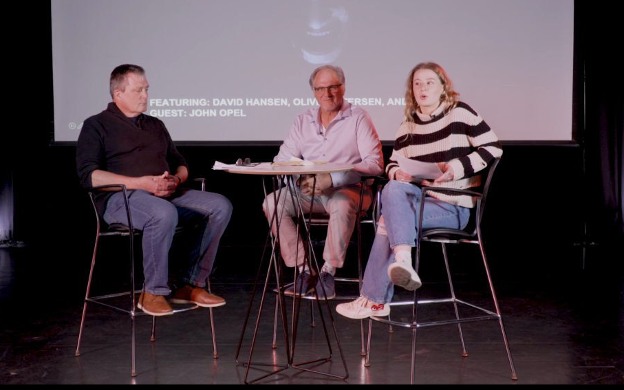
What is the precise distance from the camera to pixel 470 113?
2781 millimetres

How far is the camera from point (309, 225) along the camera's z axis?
8.83 feet

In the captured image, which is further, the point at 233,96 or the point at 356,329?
the point at 233,96

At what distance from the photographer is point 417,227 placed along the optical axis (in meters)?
2.58

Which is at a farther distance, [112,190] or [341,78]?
[341,78]

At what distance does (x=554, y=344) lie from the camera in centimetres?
291

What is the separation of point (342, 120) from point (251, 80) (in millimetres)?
1969

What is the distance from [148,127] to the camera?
3.13 m

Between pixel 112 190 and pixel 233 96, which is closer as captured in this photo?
pixel 112 190

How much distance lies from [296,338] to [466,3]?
11.3ft

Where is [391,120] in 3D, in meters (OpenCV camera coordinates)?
(0.65, -0.61, 5.36)

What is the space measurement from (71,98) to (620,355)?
4378mm

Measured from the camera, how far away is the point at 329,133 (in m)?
3.56

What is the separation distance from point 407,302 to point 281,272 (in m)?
0.51

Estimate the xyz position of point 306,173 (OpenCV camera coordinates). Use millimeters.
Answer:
(-20, -79, 2412)

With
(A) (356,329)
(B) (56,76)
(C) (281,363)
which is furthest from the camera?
(B) (56,76)

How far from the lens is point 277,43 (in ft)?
17.5

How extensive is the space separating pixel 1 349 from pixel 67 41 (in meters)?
3.16

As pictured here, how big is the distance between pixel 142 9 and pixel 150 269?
320 centimetres

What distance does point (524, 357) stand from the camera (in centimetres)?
275

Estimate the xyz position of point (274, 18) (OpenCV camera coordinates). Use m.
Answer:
(-0.31, -1.43, 5.31)

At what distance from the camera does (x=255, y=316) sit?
11.3 feet

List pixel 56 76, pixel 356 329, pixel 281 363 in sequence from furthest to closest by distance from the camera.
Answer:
pixel 56 76
pixel 356 329
pixel 281 363
